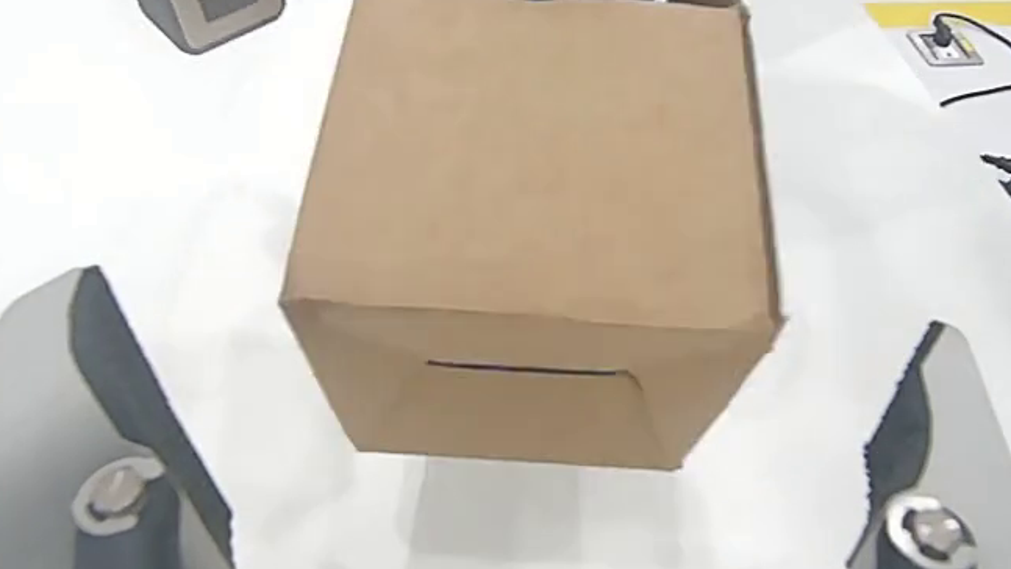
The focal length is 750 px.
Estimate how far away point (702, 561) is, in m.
0.230
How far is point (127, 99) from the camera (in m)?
0.368
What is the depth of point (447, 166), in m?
0.129
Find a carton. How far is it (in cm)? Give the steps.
Location: (535, 186)
Endpoints: (300, 208), (774, 240)
Size in pixels = sqrt((774 - 300)^2 + (240 - 208)^2) = 475 px
True size: about 7.9 cm
Depth = focal length * true size / size in pixels = 750 * 7.9 / 475 = 12.5 cm
